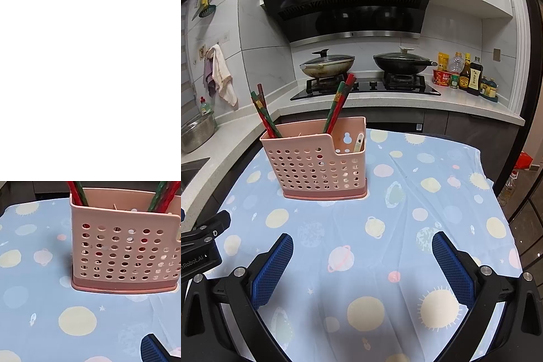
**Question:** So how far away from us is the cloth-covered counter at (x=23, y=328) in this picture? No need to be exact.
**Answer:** 27 cm

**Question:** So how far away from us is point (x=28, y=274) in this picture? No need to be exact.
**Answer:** 34 cm

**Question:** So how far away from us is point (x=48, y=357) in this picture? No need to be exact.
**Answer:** 25 cm

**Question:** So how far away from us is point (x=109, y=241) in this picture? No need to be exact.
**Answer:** 26 cm

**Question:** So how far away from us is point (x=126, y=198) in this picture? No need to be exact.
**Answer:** 28 cm

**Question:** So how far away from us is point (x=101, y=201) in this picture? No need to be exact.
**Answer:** 28 cm

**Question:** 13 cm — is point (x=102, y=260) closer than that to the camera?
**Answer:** No

